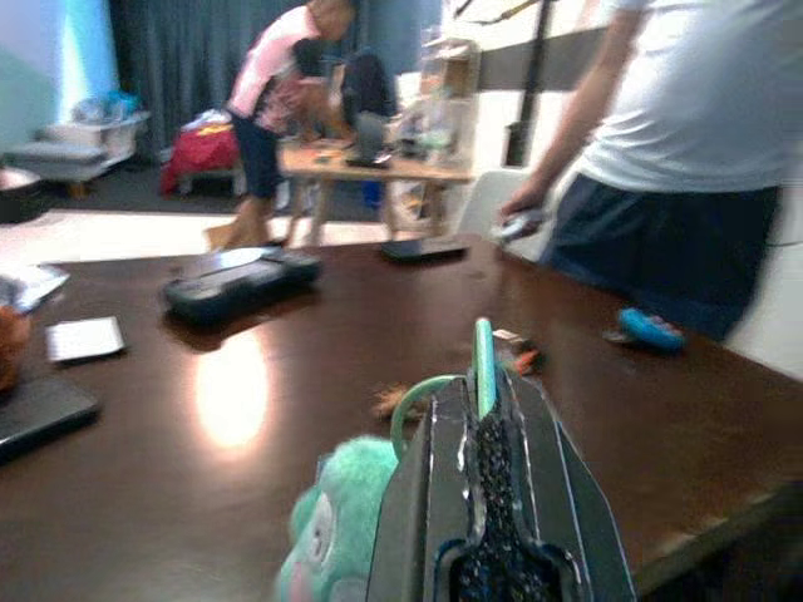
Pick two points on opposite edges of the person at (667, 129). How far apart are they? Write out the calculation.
Real size ≈ 38.3 cm
Edges: (581, 82), (780, 192)
Size in the image = √((780 - 581)² + (192 - 82)²) = 227 px
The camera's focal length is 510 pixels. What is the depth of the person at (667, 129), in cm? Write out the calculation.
Depth = focal length × real size / size in the image = 510 × 38.3 / 227 = 86.0 cm
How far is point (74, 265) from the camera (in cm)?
75.3
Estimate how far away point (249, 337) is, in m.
0.567
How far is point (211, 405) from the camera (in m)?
0.448
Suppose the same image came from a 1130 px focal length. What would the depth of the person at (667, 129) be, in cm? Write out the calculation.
Depth = focal length × real size / size in the image = 1130 × 38.3 / 227 = 190.7 cm
